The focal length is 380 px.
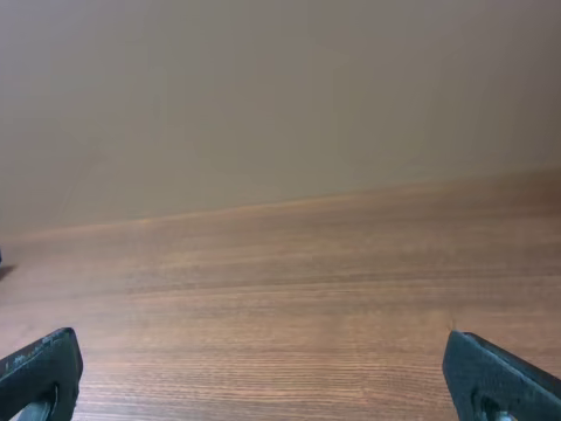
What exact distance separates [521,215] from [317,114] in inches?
11.76

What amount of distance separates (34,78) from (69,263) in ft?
1.00

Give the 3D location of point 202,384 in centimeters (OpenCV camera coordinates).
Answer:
(-6.8, 15.1, 32.8)

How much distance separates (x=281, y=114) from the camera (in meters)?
0.57

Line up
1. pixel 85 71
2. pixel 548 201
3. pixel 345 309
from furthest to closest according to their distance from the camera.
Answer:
pixel 85 71 → pixel 548 201 → pixel 345 309

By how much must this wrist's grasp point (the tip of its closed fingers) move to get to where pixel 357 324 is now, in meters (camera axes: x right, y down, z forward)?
(0.074, 0.072, 0.262)

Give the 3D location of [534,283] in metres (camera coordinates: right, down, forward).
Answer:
(0.239, 0.069, 0.360)

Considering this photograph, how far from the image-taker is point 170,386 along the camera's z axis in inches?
13.09

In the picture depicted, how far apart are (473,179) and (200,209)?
44.9 centimetres

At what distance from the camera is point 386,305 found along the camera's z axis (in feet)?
1.22

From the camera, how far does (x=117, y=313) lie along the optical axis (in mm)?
445

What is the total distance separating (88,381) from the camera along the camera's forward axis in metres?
0.36

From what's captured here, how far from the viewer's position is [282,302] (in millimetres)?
407

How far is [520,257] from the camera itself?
396mm

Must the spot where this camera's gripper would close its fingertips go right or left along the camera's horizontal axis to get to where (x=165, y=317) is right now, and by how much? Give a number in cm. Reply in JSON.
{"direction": "left", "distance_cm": 12.7}

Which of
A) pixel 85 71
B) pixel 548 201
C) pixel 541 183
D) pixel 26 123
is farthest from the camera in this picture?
pixel 26 123

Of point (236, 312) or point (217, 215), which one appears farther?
point (217, 215)

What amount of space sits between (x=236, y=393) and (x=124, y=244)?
0.38 meters

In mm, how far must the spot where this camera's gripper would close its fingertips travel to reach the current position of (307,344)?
269

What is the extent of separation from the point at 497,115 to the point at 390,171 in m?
0.16

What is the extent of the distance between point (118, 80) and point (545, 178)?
2.115ft

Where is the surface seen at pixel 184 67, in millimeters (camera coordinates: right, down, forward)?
(-143, -213, 557)

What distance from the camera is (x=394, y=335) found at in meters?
0.34

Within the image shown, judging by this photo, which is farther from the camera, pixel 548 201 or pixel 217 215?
pixel 217 215

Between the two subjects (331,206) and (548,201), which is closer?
(548,201)

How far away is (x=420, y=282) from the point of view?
0.39 m

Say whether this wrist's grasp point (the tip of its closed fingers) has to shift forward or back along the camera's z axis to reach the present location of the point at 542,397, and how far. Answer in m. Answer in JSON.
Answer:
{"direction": "back", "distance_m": 0.030}
